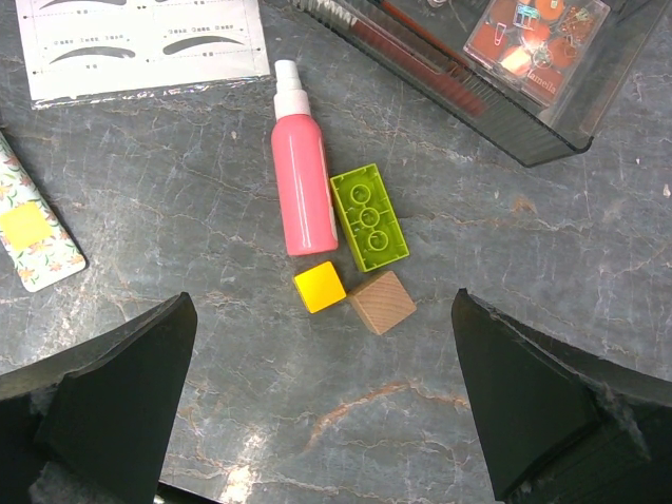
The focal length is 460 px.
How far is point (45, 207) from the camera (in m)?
0.28
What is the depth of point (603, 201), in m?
0.34
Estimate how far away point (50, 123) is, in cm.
28.7
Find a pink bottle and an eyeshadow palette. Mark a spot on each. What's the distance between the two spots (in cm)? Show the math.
Pink bottle: pixel (298, 140), depth ~ 28.0 cm
Eyeshadow palette: pixel (530, 40), depth ~ 26.8 cm
Gap across the image ~ 14.9 cm
Depth gap = 28.0 - 26.8 = 1.2 cm
Distance = sqrt(gap across the image**2 + depth gap**2) = sqrt(14.9**2 + 1.2**2) = 14.9 cm
